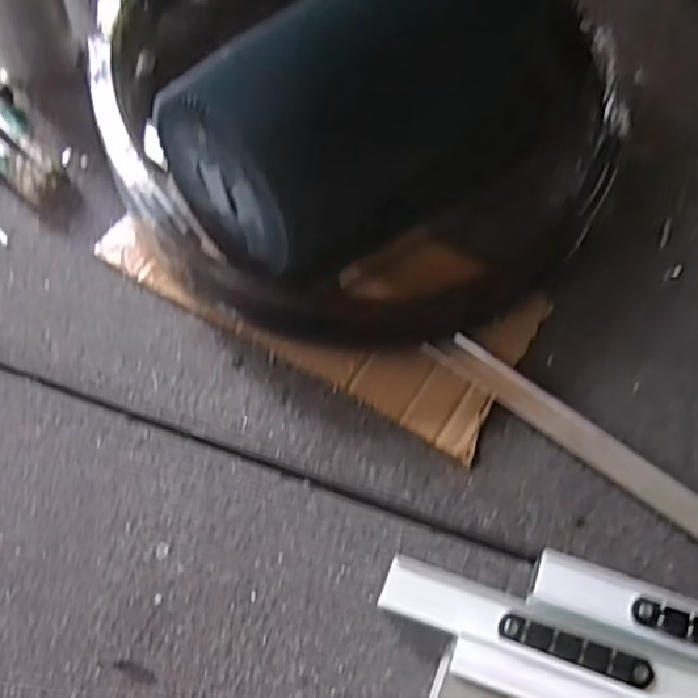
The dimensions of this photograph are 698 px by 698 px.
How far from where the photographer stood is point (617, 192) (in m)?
0.563

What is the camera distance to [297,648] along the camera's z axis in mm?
394

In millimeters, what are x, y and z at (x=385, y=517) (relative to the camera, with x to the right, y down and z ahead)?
(21, 100, 436)

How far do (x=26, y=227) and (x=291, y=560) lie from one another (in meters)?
0.293

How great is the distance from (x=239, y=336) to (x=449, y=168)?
190 mm

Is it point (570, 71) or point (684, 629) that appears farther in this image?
point (570, 71)

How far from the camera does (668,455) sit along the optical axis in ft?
1.554

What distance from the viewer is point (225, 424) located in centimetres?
46.0

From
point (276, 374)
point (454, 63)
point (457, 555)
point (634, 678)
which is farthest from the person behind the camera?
point (454, 63)

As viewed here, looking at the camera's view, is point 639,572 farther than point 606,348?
No

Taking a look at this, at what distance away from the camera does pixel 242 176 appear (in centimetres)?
43.1

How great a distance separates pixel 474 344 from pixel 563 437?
80 millimetres

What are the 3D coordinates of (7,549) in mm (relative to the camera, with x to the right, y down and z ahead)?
(-197, 114, 409)

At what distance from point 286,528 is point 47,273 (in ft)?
0.776

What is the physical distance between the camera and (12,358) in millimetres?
473

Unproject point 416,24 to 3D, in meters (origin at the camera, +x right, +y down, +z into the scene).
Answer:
(0.042, -0.206, 0.557)

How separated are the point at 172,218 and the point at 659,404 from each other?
32.1cm

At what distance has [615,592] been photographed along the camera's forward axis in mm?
405

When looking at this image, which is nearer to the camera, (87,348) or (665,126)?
(87,348)

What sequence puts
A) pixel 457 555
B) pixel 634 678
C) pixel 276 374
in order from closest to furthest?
1. pixel 634 678
2. pixel 457 555
3. pixel 276 374

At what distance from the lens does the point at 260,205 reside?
1.433ft

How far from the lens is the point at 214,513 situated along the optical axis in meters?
0.429

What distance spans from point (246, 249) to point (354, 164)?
10.6 centimetres
